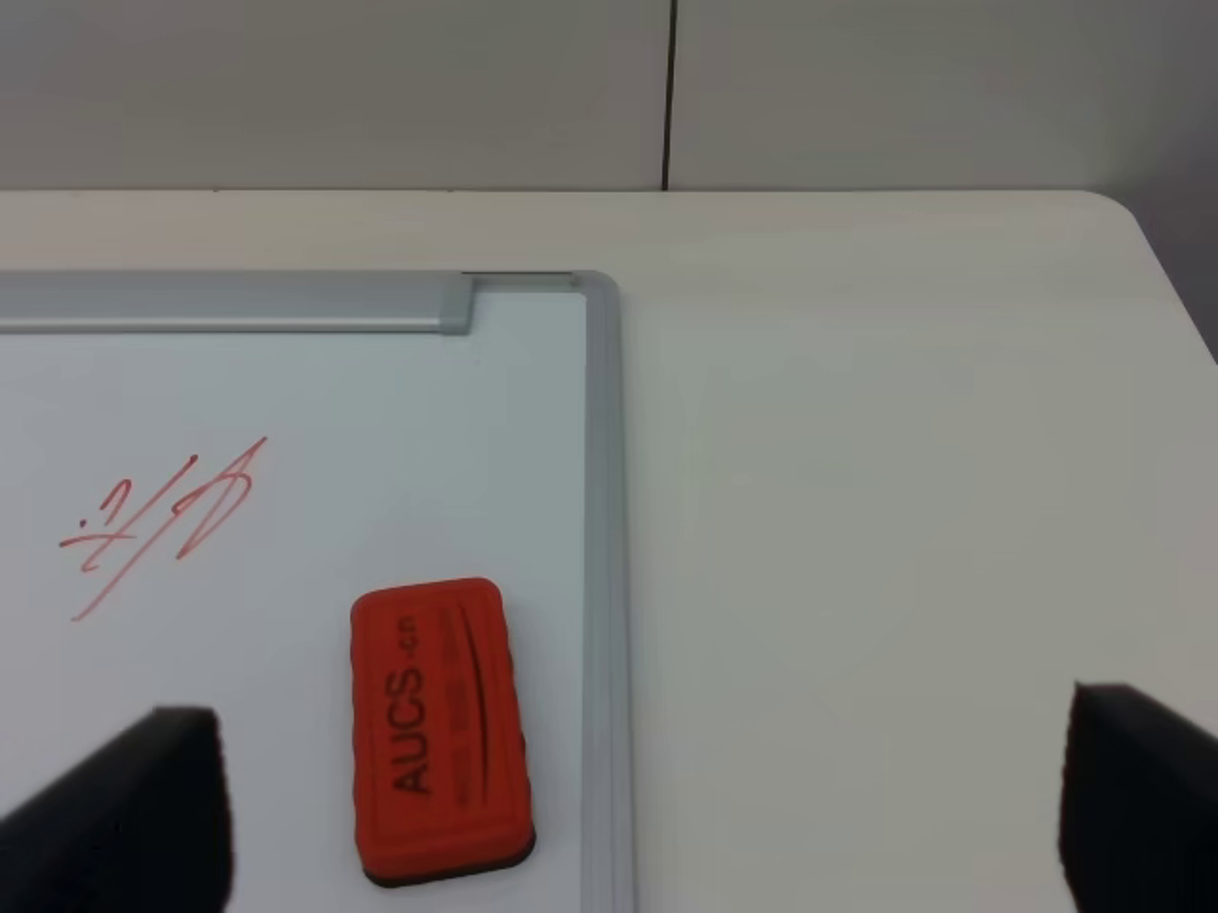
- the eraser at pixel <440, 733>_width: 5.4 cm
